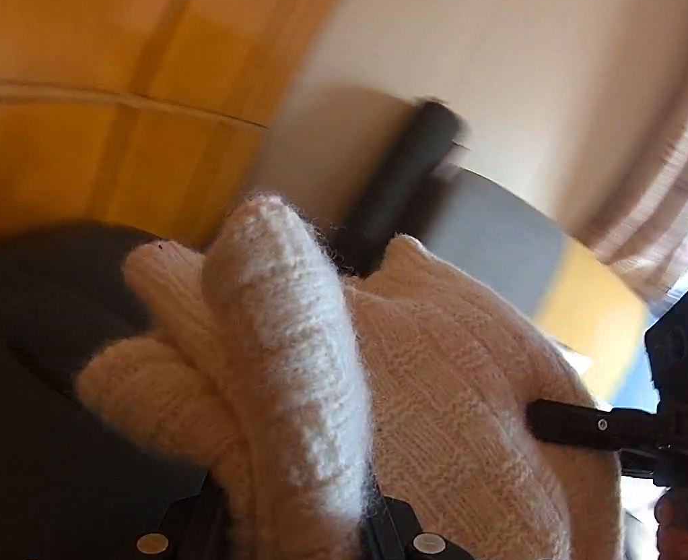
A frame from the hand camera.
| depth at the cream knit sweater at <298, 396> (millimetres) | 83 |
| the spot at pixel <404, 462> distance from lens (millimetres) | 126 |
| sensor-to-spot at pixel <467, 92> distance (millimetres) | 1130 |
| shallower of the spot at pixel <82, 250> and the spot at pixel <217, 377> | spot at pixel <217, 377> |
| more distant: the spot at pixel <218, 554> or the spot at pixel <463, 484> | spot at pixel <463, 484> |
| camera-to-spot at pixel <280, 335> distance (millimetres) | 87 |
